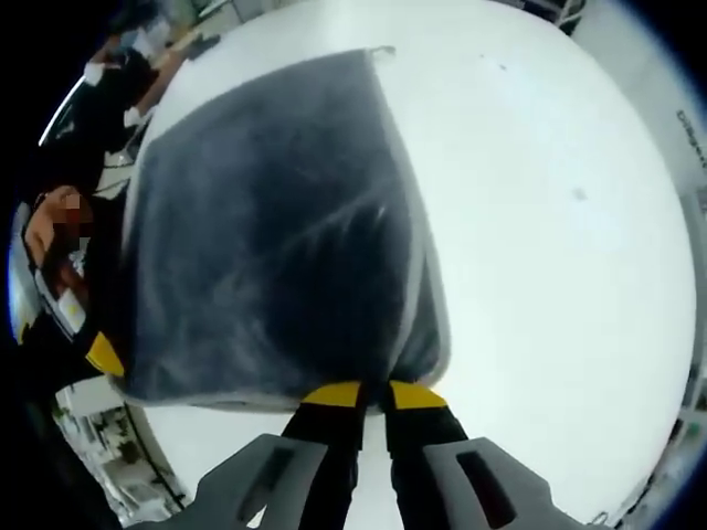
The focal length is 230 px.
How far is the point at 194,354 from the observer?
0.152 m

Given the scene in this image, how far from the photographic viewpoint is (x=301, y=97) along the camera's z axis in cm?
17.6

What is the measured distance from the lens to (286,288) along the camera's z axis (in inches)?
6.04

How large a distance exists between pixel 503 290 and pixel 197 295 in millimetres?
246

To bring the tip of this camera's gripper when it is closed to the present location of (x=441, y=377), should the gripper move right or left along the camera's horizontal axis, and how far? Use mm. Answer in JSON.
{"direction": "right", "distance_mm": 42}

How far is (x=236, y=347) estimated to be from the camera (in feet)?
0.494

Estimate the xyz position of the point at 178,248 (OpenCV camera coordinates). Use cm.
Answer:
(-17.8, -2.6, 16.4)

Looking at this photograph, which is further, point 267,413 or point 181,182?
point 181,182

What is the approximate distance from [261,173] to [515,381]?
0.271m

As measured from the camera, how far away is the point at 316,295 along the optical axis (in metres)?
0.152

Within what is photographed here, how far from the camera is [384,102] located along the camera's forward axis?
6.99 inches

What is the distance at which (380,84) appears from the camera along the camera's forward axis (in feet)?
0.601

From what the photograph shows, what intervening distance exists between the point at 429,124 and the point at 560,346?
0.233m

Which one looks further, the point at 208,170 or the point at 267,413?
the point at 208,170

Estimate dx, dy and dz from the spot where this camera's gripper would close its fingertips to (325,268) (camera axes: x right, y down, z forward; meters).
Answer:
(-0.040, -0.060, 0.026)

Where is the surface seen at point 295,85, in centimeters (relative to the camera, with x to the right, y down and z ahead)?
(-8.0, -20.8, 18.2)

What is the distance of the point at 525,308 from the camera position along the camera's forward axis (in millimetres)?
156

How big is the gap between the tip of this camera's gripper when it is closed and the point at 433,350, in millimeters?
40

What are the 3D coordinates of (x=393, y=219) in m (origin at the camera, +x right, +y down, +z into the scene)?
(0.017, -0.039, 0.158)

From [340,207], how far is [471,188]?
10.5 cm

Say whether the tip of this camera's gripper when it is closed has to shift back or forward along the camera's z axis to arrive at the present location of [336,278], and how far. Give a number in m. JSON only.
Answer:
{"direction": "forward", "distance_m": 0.025}

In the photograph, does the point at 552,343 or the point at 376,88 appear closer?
the point at 552,343

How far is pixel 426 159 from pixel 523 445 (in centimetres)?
27.7

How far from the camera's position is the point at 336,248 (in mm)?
155

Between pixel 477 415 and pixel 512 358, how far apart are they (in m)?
0.054
